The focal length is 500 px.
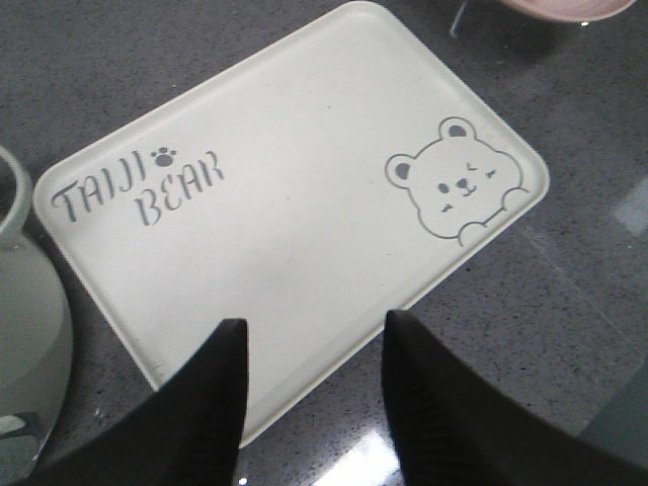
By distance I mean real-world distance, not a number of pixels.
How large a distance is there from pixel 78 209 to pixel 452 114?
338 mm

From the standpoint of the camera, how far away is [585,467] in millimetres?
61

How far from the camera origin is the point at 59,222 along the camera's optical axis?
400mm

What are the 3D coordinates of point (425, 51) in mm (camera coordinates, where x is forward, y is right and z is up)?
(486, 110, 165)

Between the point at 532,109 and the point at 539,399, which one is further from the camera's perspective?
the point at 532,109

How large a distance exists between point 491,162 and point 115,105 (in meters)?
0.342

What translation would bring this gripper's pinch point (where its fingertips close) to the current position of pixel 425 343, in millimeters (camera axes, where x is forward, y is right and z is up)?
(-21, 22, 6)

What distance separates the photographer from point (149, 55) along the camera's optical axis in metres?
0.478

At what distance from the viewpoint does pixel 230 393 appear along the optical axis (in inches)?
3.81

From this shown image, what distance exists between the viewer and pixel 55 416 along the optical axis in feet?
1.048

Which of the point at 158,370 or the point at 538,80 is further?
the point at 538,80

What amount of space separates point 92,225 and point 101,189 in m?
0.032

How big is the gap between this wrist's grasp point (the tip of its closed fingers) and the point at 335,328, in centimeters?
27.2

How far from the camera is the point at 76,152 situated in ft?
1.416

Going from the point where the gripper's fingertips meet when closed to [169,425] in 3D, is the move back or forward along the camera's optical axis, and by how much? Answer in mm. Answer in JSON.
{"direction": "back", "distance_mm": 47}

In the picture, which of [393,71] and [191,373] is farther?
[393,71]

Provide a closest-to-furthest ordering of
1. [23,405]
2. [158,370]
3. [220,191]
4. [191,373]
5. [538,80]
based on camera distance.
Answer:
[191,373]
[23,405]
[158,370]
[220,191]
[538,80]

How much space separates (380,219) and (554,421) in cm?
20.2

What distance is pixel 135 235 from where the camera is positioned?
15.91 inches

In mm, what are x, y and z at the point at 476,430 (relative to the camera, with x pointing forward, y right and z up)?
(71, 23, -29)

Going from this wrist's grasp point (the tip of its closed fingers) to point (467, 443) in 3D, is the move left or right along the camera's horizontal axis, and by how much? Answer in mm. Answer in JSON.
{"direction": "right", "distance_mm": 20}

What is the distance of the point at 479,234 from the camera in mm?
429

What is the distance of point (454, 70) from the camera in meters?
0.496

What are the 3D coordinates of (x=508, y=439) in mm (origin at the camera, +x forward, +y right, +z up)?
(68, 26, -29)

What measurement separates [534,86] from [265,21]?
274 mm

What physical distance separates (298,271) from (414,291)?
95 millimetres

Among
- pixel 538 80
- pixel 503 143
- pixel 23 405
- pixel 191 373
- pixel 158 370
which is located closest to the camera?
pixel 191 373
